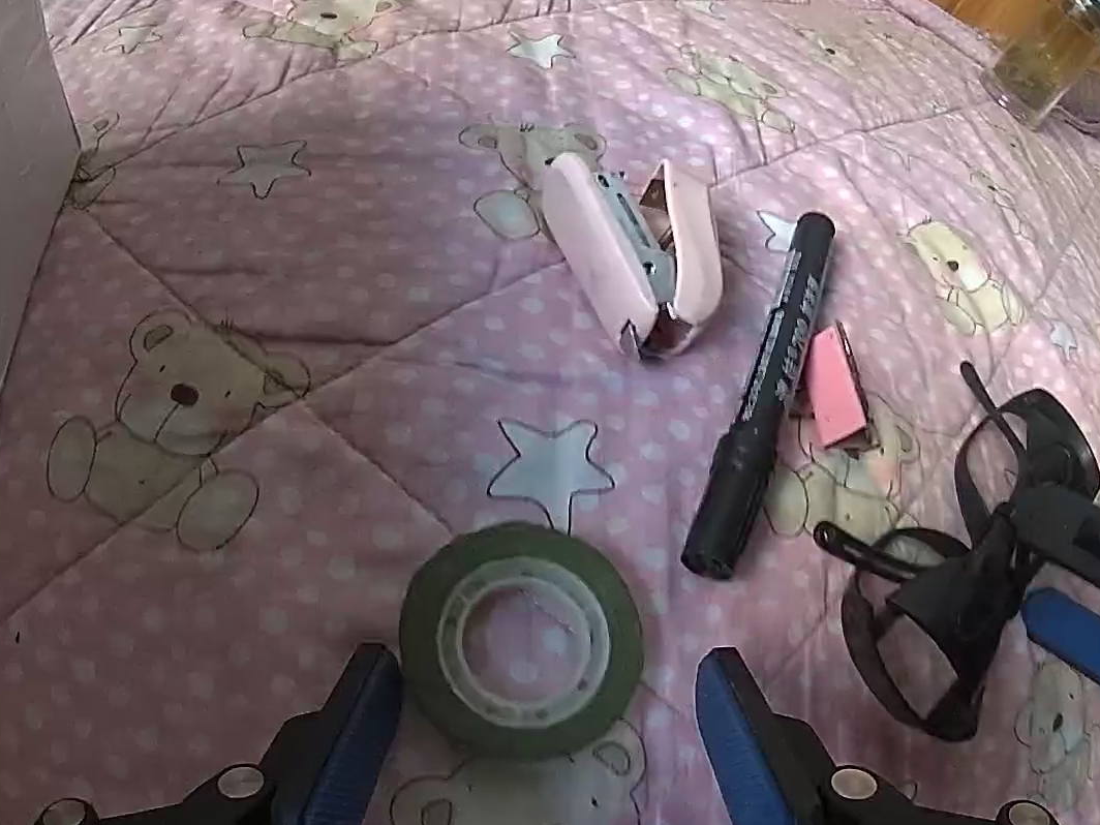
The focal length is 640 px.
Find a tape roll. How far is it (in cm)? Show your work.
Location: (555, 570)
Endpoints: (400, 641), (642, 641)
Size in pixels = 642 - 400 = 242 px
Physical size: about 4.8 cm
Distance from the camera = focal length * physical size / size in pixels = 640 * 4.8 / 242 = 12.7 cm
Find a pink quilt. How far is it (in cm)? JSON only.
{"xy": [308, 345], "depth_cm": 14.1}
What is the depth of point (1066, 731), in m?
0.151
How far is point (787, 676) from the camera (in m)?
0.138
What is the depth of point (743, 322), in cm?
17.3
